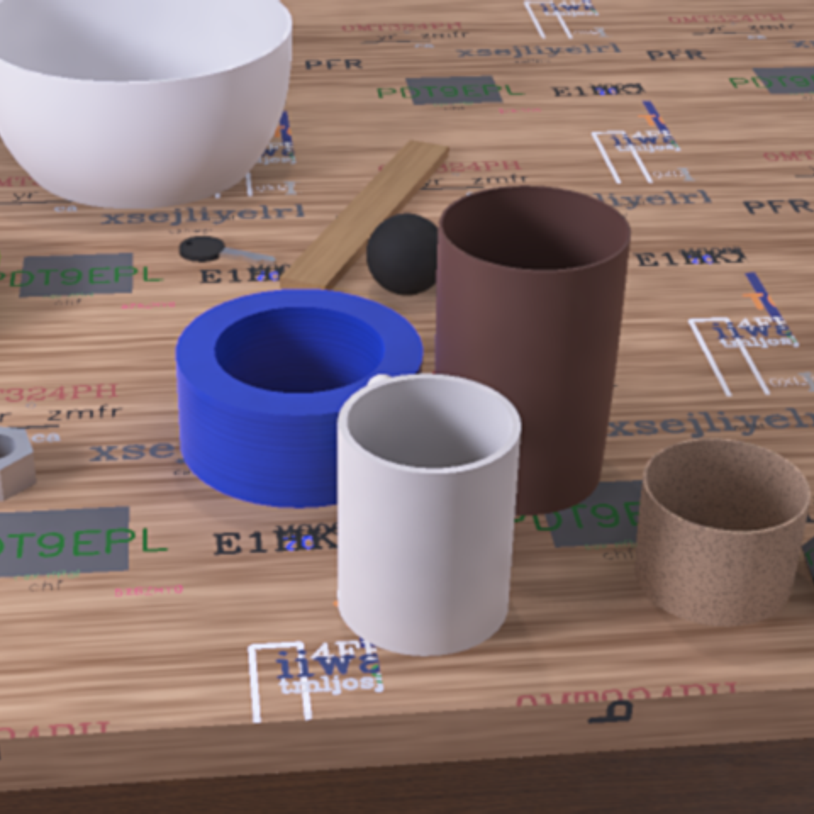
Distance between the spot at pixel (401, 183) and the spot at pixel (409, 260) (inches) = 5
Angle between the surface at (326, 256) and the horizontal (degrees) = 0
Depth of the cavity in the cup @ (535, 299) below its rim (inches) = 5
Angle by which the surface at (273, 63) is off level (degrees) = 89
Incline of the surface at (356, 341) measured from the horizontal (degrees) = 90
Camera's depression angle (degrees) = 32
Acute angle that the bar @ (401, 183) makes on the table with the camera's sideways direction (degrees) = 69
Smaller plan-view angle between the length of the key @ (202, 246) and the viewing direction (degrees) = 62
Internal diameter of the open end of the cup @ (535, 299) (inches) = 3
